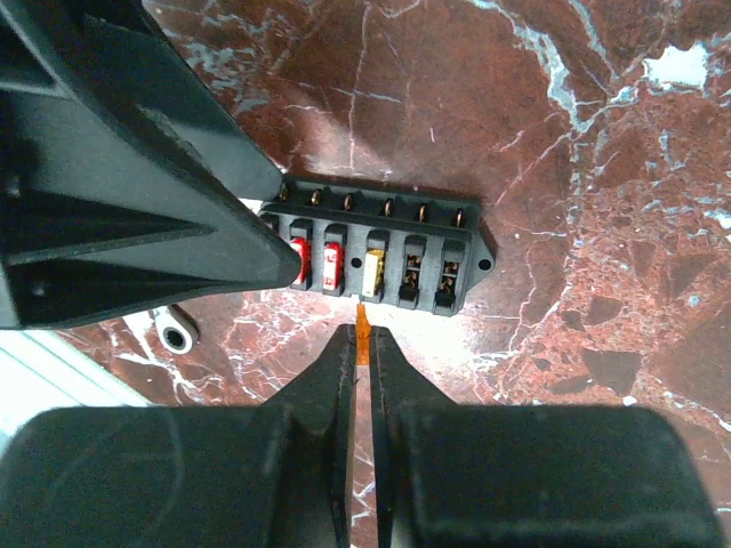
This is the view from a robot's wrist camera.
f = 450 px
<question>Given the spot at (24, 268) and the spot at (290, 316), return the one closer to the camera.</question>
<answer>spot at (24, 268)</answer>
<question>Is the spot at (127, 193) located more distant from the camera compared to the spot at (671, 249)?</question>
<answer>No</answer>
<question>please estimate depth for the spot at (655, 263)
In m, please.</question>
<answer>0.184</answer>
<question>What distance separates the spot at (24, 268) from the spot at (655, 263) in m?</question>
<answer>0.219</answer>
<question>So how far is the spot at (417, 48) from the spot at (199, 317) in m?</question>
<answer>0.183</answer>
